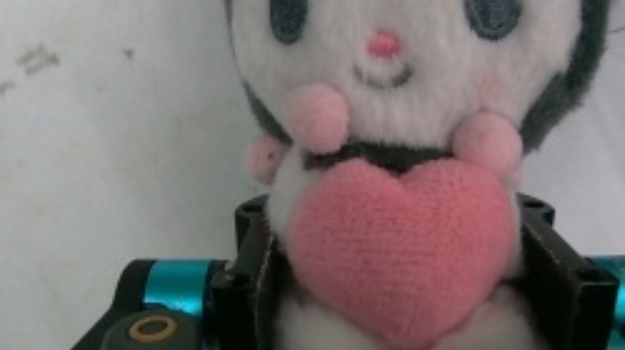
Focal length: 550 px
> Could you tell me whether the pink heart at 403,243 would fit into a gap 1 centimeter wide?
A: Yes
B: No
B
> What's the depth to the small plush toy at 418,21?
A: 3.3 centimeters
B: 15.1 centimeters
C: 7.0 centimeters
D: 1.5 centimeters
C
